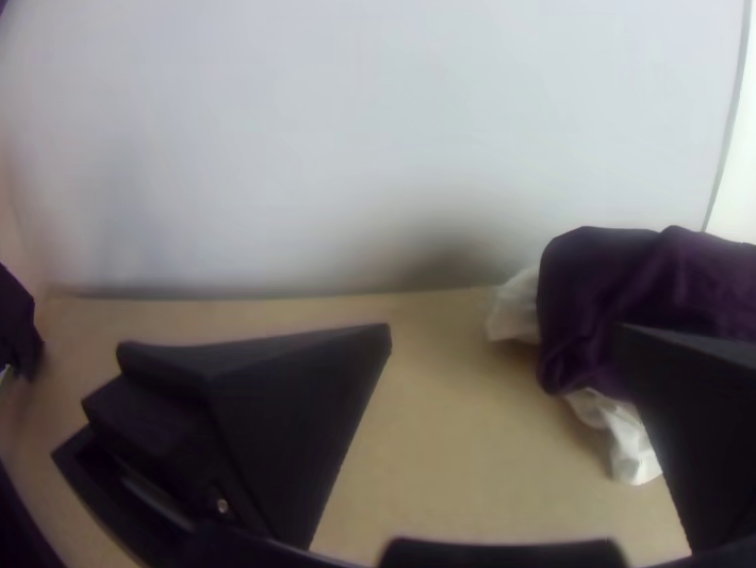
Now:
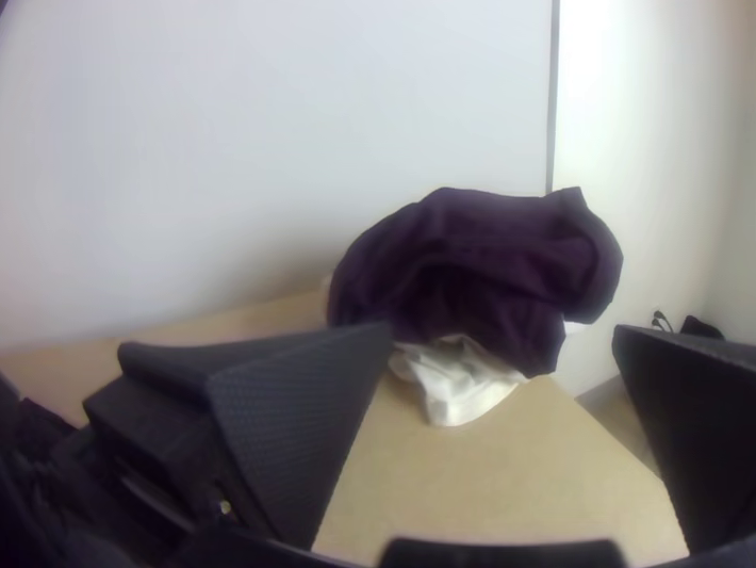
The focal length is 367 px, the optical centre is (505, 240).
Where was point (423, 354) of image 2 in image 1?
[619, 404]
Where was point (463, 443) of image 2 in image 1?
[643, 501]
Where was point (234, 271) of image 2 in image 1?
[365, 244]
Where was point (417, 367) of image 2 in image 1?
[610, 416]
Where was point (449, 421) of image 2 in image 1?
[636, 480]
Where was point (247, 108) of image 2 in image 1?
[404, 66]
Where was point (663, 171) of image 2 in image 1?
out of view
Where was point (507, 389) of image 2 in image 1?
hidden
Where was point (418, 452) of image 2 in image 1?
[600, 509]
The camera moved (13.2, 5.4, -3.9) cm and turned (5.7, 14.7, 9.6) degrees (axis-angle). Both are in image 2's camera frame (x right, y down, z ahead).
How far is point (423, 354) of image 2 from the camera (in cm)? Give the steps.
In image 1: (619, 404)
Lens distortion: too large to triangulate
Depth by eye ≈ 34.1 cm
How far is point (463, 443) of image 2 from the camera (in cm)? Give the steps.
In image 1: (643, 501)
Lens distortion: too large to triangulate
Depth by eye ≈ 28.4 cm
